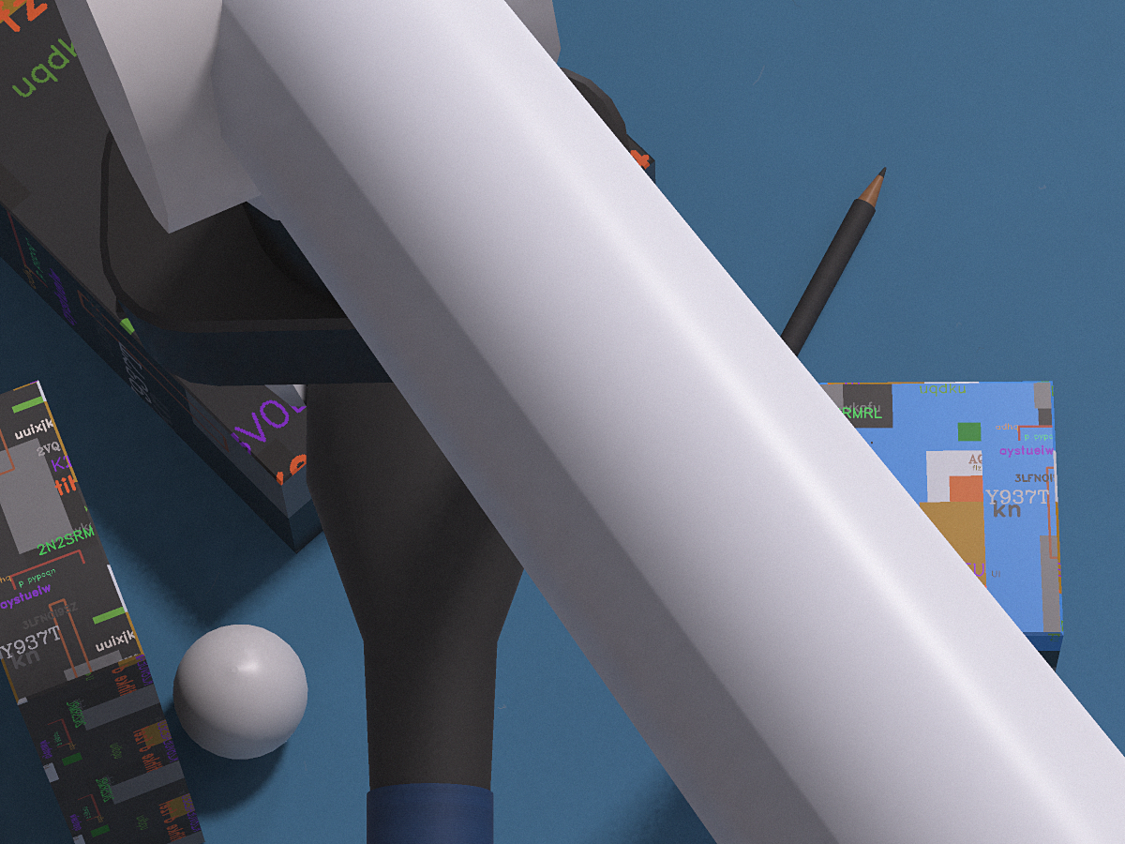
Ranking the ball @ column 240, row 691 and the point at column 383, row 710 by distance from the camera, which comes out farther? It would be the ball @ column 240, row 691.
What's the as-the-crow-flies distance from the ball @ column 240, row 691 to the point at column 952, row 210? Give it in m. About 0.30 meters, straight-line.
Work out how far the pen @ column 832, row 266 is from the camera's viewpoint. Give it in m. About 1.51 meters.
Tell me how far into the scene the point at column 220, row 825 sits, measured from the camera. Give it in m. I'd say 1.45 meters.
